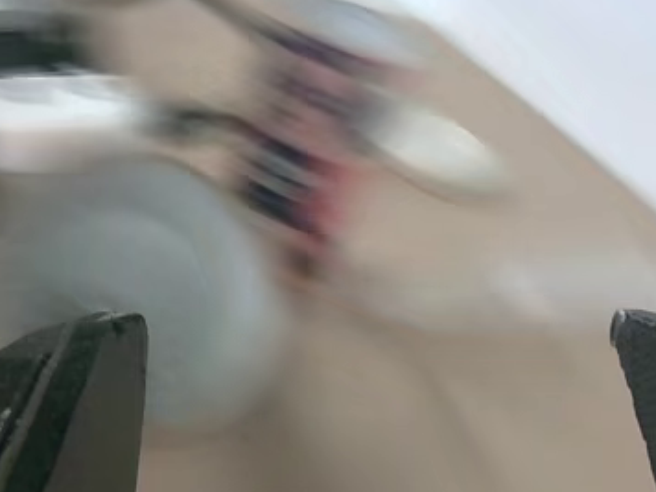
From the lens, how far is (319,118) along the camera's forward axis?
0.349m

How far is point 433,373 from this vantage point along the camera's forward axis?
14.14 inches

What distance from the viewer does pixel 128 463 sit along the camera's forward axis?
89 mm

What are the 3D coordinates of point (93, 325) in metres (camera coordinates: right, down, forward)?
(-0.027, 0.009, 0.083)

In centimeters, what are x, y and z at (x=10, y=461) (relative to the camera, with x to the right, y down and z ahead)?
(-2.7, 1.9, 6.1)

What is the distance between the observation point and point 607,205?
0.598 meters

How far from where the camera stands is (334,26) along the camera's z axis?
0.320 meters

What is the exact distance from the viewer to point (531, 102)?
74.6cm

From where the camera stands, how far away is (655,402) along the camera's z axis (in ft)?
0.302

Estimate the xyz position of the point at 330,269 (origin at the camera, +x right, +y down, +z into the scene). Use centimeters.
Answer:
(0.1, 1.3, 40.2)

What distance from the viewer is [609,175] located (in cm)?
65.0

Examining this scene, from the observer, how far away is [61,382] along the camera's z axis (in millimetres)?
71
